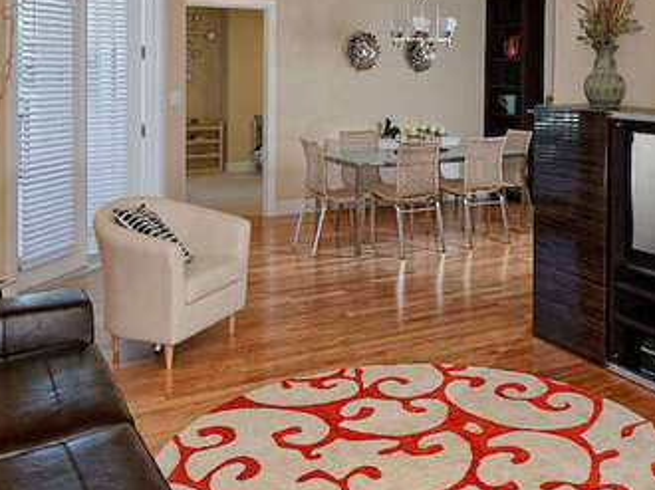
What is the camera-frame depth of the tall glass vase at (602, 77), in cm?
445.7
